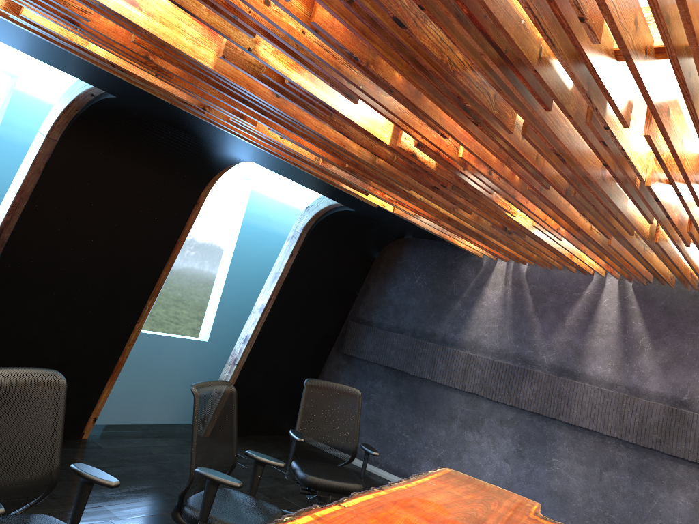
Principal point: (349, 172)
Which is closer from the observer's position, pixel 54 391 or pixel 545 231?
pixel 54 391

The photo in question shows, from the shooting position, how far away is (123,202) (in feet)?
18.3

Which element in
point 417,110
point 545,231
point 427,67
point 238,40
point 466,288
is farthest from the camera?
point 466,288

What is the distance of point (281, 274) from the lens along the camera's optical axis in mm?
7405

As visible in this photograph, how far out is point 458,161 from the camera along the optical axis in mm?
3709

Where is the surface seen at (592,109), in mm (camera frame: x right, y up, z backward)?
(998, 258, -2463)

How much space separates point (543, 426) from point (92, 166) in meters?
5.44

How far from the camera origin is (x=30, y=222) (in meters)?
5.03

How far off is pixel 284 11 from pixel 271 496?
5156 millimetres

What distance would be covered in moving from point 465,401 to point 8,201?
5.43 m

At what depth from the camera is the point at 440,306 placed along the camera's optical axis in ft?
25.7

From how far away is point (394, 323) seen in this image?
813 cm

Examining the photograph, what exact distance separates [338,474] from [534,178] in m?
3.05

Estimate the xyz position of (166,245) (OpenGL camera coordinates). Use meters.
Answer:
(-1.85, -0.74, -6.06)

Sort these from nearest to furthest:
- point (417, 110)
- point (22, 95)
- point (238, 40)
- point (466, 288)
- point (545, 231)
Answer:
point (238, 40), point (417, 110), point (545, 231), point (22, 95), point (466, 288)

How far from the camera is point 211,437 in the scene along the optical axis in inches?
149

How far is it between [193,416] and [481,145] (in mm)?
2374

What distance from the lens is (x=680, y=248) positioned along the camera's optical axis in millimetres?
4460

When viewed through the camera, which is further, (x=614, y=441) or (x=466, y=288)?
(x=466, y=288)

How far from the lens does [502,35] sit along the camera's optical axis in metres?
2.17

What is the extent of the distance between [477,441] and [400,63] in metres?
5.88

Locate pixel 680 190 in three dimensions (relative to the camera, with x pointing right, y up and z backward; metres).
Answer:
(1.80, -0.10, -3.25)

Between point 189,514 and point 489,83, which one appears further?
point 189,514
